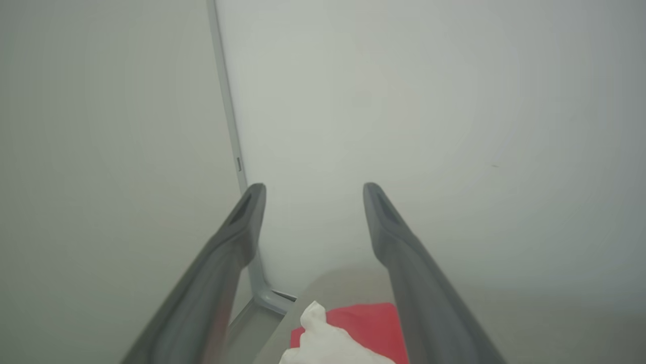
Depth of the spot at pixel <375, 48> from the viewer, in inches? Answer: 19.1
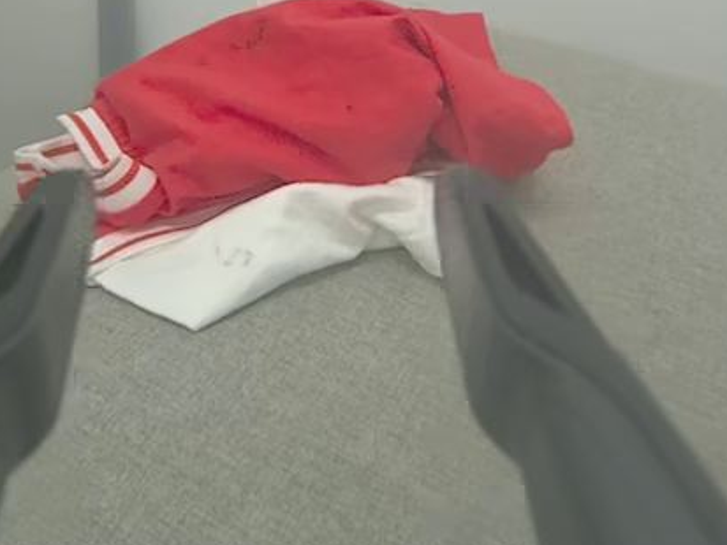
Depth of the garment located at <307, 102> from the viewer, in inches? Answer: 12.7
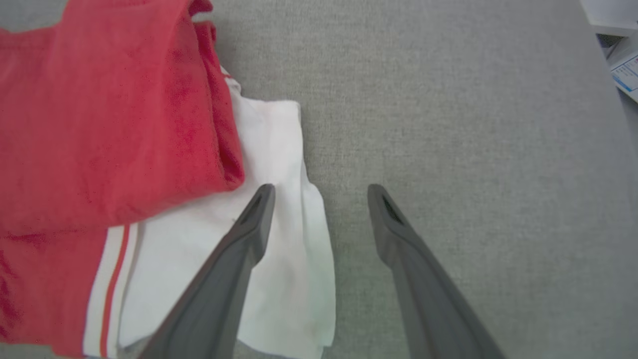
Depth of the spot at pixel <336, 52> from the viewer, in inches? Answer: 6.0
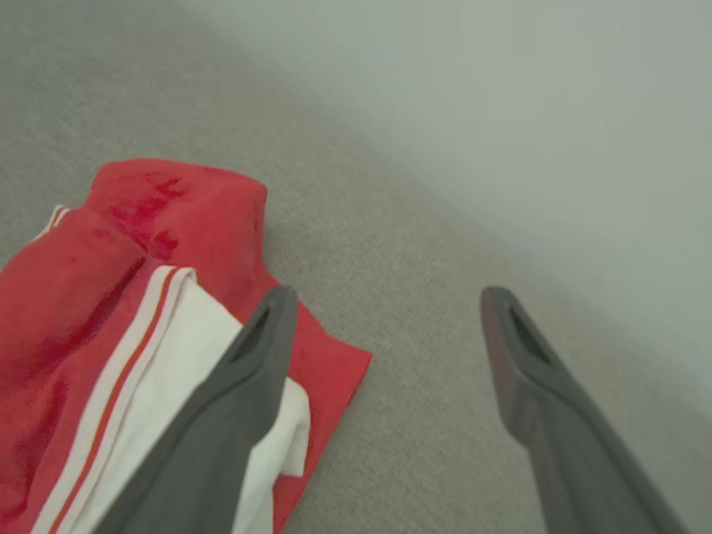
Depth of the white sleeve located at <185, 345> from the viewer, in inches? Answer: 7.3
